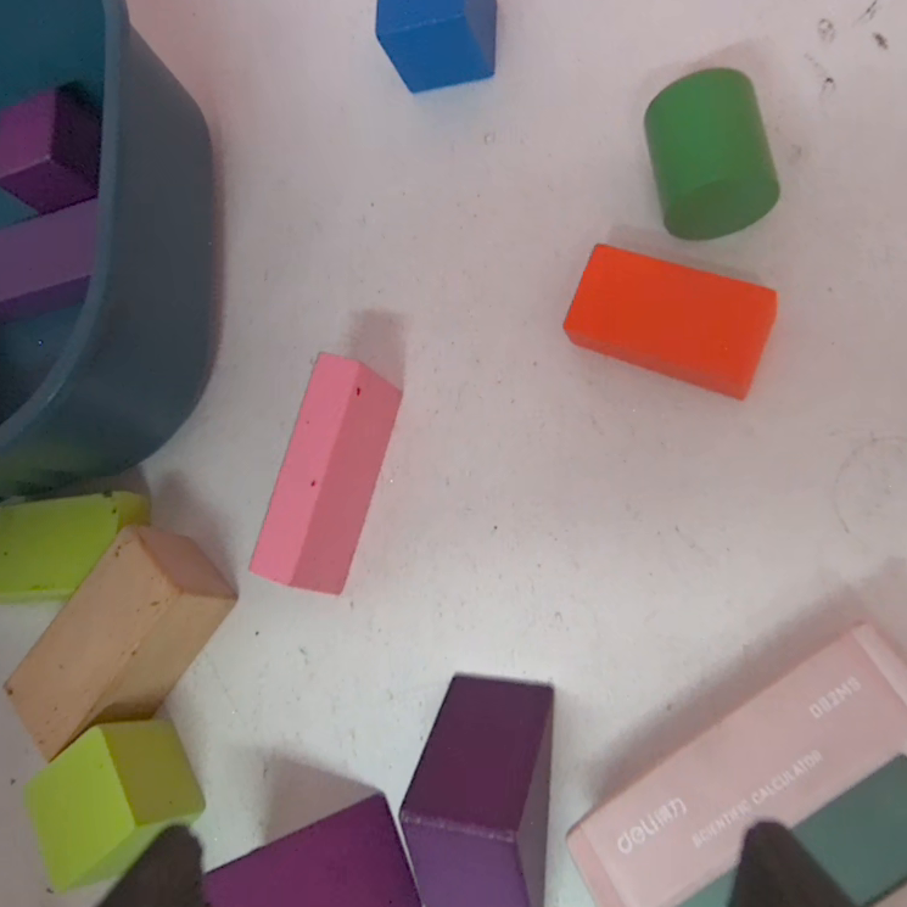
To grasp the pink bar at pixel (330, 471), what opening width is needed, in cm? The pink bar at pixel (330, 471): about 2.8 centimetres.
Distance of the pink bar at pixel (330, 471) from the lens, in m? I'd say 0.227 metres.
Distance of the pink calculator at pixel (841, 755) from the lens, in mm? Maybe 174 millimetres.
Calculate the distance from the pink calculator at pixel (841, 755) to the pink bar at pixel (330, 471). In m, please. approx 0.139 metres
